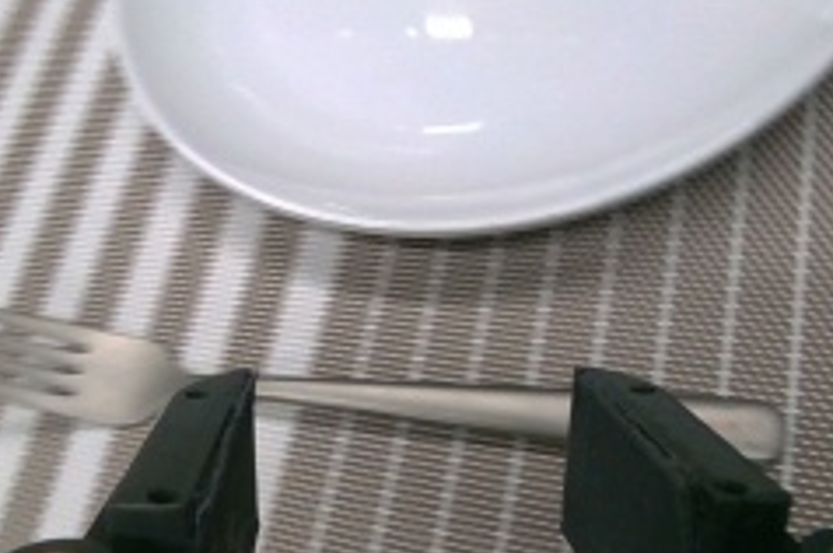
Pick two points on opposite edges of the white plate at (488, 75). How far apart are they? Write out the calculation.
Real size ≈ 15.3 cm
Edge pixels: (138, 94), (796, 94)
Size in pixels = 796 - 138 = 658 px
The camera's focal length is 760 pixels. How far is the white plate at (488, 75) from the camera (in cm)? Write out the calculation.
Distance = focal length * real size / size in pixels = 760 * 15.3 / 658 = 17.7 cm
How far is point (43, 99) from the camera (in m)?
0.233
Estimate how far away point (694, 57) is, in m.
0.180
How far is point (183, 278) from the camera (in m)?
0.197
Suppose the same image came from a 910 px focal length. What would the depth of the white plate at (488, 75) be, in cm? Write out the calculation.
Distance = focal length * real size / size in pixels = 910 * 15.3 / 658 = 21.2 cm
